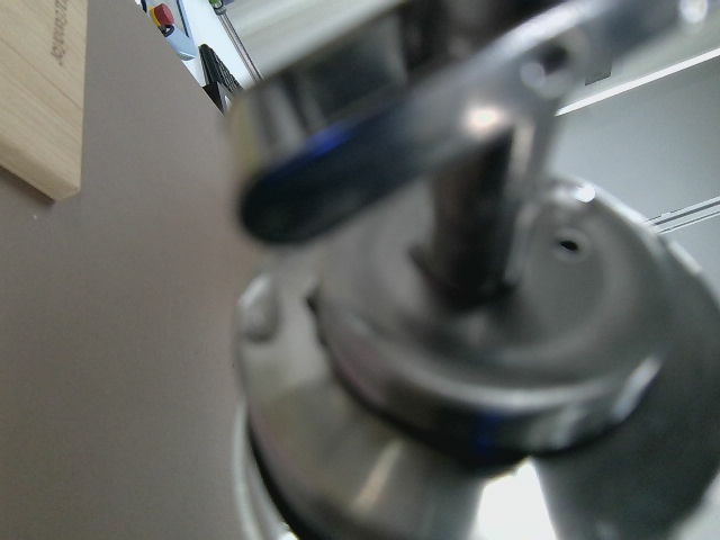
The range from the camera to the spot at pixel 392,57 is 81 millimeters.
The range from the camera to the spot at pixel 573,87 is 85 millimeters.
The range from the camera to the spot at pixel 702,433 is 119 millimeters.
The range from the camera to the spot at pixel 469,303 is 131 millimeters.
The range from the camera to the spot at pixel 410,360 is 120 millimeters.
The range from the camera to the spot at pixel 123,464 is 282 millimeters.
The spot at pixel 36,269 has a depth from the camera of 269 millimeters.
